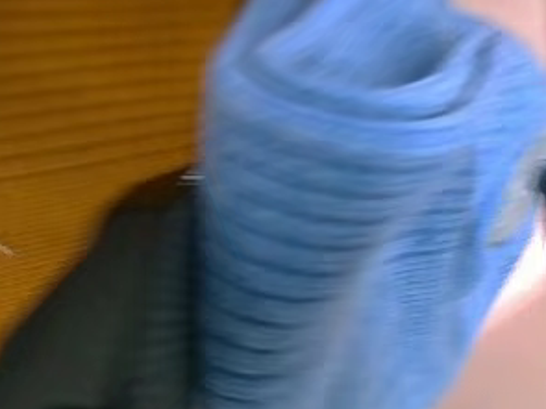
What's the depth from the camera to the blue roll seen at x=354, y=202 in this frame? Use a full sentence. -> Measured from the camera, the blue roll seen at x=354, y=202 is 2.8 in away.
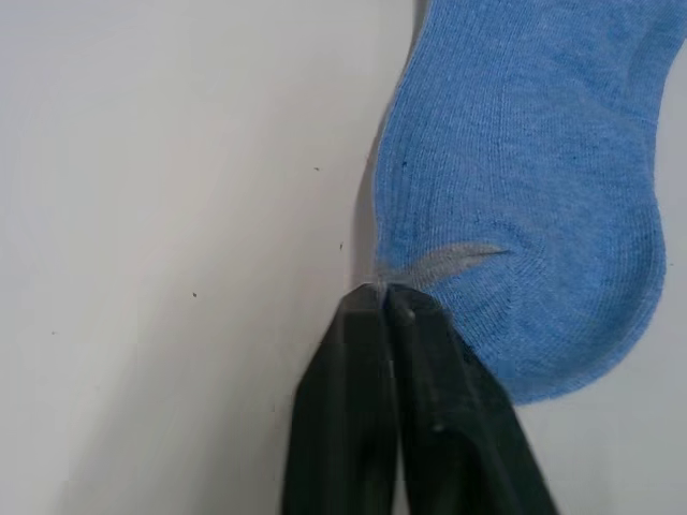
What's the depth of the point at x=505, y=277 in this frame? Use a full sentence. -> Measured from the camera, the point at x=505, y=277 is 4.2 in away.
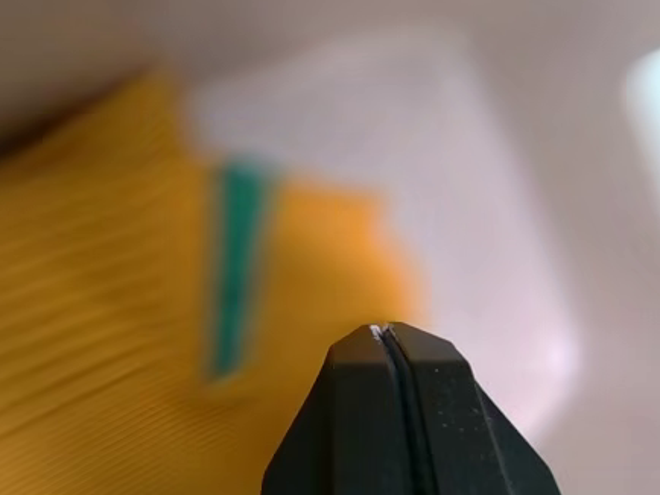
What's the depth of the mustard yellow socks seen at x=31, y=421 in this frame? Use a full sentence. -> Measured from the camera, the mustard yellow socks seen at x=31, y=421 is 3.5 in away.
